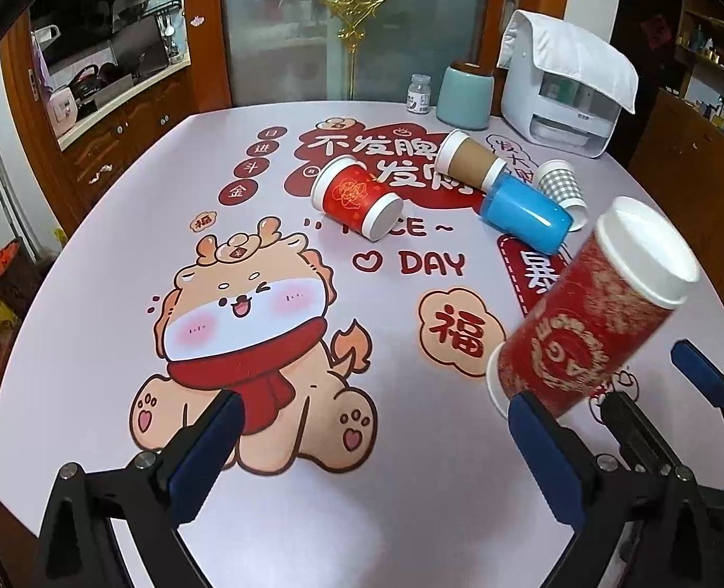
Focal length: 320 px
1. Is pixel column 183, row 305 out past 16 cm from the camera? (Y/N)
Y.
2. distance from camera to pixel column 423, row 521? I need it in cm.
It's 17.4 cm away.
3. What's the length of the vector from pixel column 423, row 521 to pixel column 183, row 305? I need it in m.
My estimate is 0.284 m.
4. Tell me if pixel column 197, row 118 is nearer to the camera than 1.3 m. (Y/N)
Y.
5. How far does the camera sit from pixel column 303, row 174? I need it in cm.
About 42.9 cm from the camera.
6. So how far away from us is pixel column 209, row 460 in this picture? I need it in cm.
Roughly 8.0 cm from the viewpoint.
